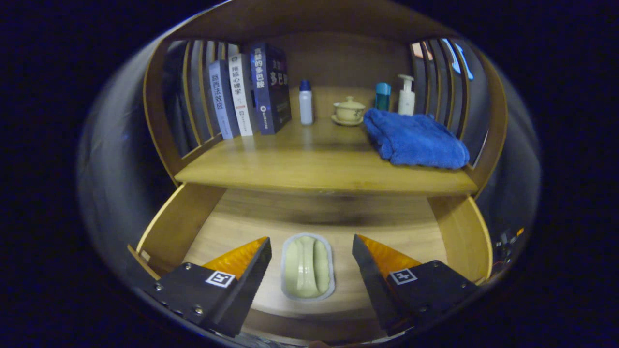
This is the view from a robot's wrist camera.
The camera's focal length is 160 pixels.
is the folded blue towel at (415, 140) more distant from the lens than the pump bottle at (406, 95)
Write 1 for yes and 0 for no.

0

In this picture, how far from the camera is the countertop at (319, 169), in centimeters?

21.3 cm

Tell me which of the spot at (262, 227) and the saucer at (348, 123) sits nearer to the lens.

The spot at (262, 227)

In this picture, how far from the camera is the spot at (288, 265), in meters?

0.204 m

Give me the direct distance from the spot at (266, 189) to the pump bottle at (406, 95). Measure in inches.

16.4 in

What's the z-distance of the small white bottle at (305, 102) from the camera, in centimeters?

33.2 cm

